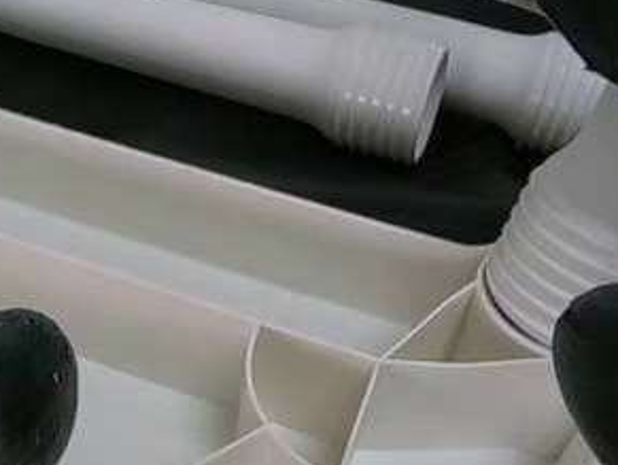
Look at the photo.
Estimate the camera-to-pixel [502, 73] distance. 36.6 centimeters
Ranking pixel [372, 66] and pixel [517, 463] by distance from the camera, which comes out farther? pixel [372, 66]
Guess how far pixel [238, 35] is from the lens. 34.9 centimeters
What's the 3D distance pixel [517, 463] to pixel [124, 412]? 10.6 centimeters
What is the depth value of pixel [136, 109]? 34.8 centimeters
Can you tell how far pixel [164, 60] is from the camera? 35.8 centimeters
